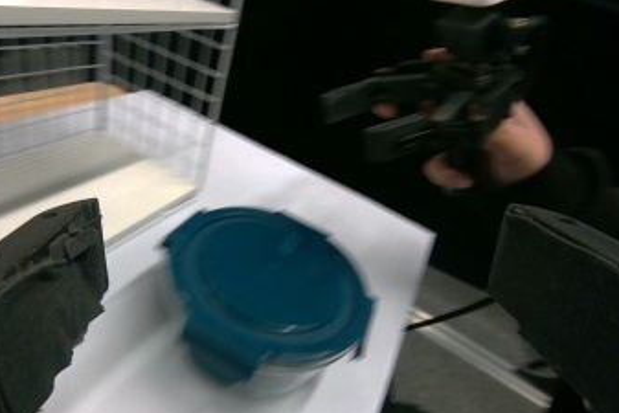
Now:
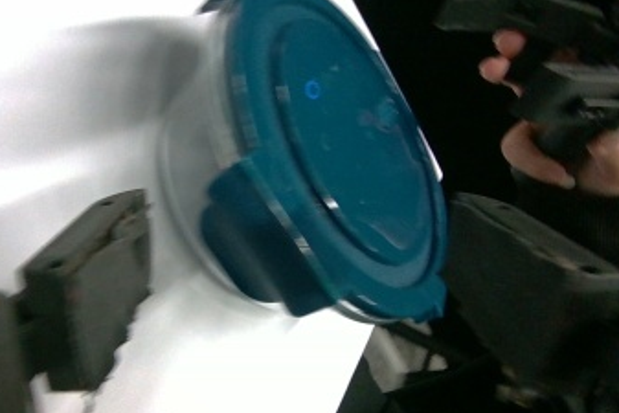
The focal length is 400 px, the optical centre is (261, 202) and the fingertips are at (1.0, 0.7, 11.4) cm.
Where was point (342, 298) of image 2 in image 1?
[266, 364]
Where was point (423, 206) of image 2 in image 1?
[337, 284]
